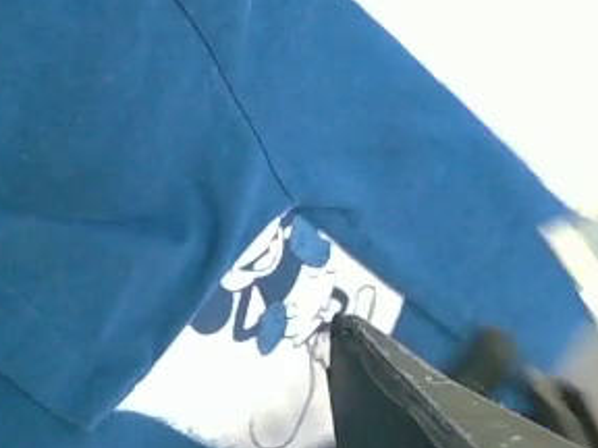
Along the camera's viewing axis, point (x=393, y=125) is 16 inches out.
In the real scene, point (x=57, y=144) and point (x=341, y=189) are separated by 6 inches, point to point.
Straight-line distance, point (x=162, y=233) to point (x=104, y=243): 1 inch.
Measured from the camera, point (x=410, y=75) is 16 inches away.
